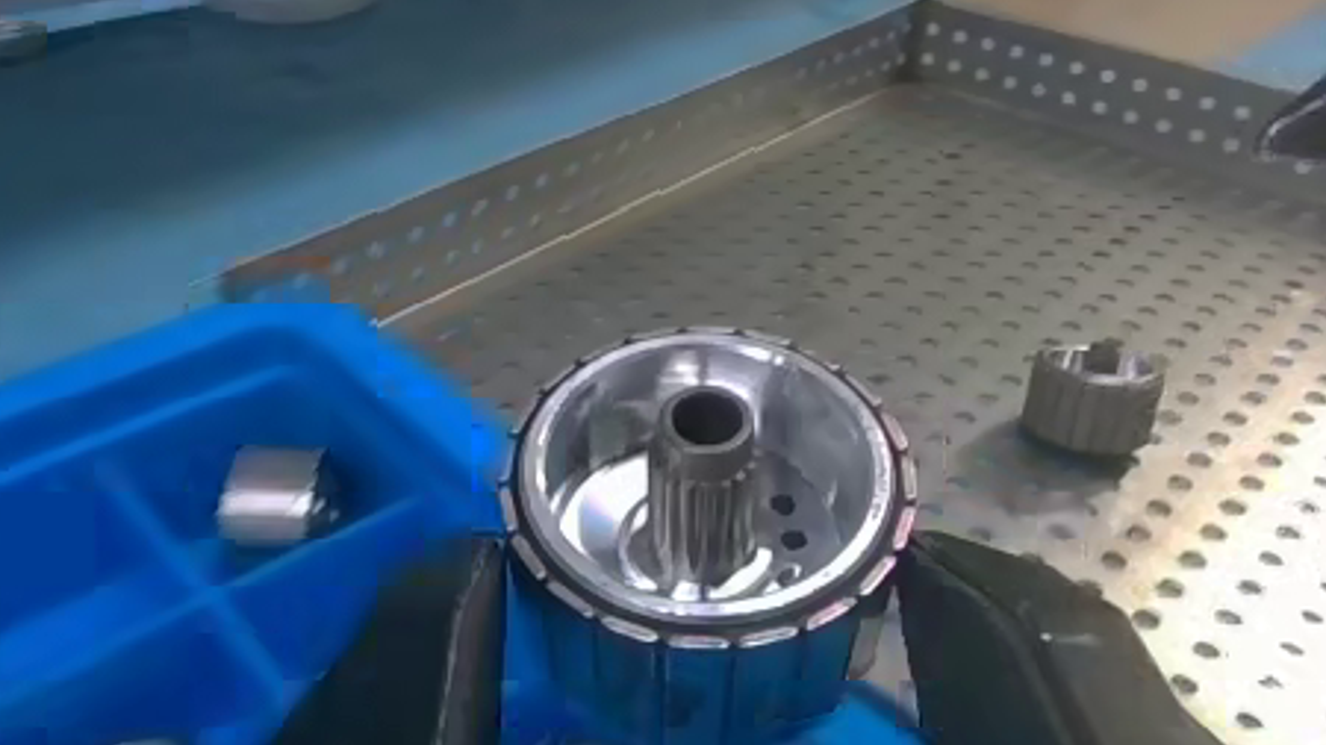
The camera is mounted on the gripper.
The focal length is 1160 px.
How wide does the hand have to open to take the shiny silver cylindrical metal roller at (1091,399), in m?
The shiny silver cylindrical metal roller at (1091,399) measures 0.035 m across.

